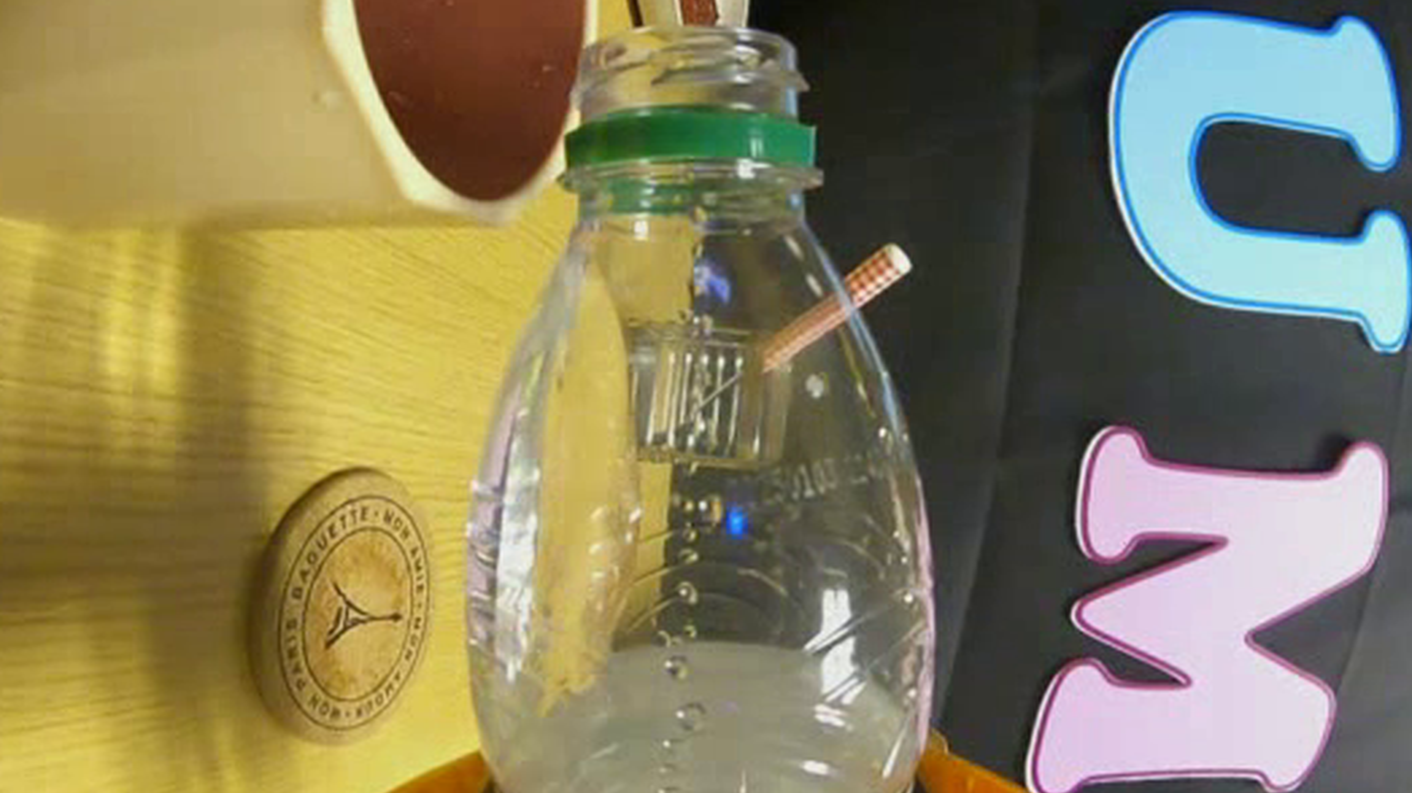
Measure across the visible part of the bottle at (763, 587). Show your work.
Physical size ≈ 5.6 cm
Endpoints: (467, 605), (928, 578)
Size in the image = sqrt((928 - 467)^2 + (605 - 578)^2) = 462 px
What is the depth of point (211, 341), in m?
0.204
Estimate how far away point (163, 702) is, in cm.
17.5
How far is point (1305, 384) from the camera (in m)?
0.593
